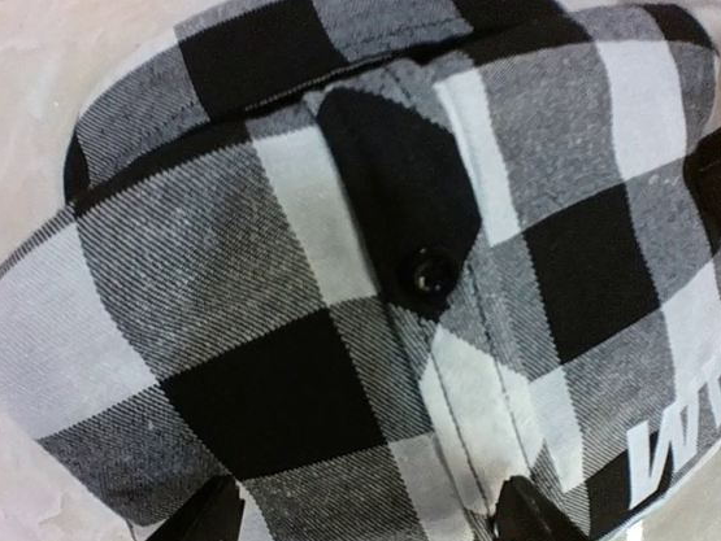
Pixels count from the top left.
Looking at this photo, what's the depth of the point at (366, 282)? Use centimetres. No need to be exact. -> 9 cm
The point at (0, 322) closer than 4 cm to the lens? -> No
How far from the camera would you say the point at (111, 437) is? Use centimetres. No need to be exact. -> 8 cm
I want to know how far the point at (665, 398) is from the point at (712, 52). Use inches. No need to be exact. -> 5 in
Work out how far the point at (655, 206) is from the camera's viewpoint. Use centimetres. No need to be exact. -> 10 cm
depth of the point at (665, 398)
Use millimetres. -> 108 mm
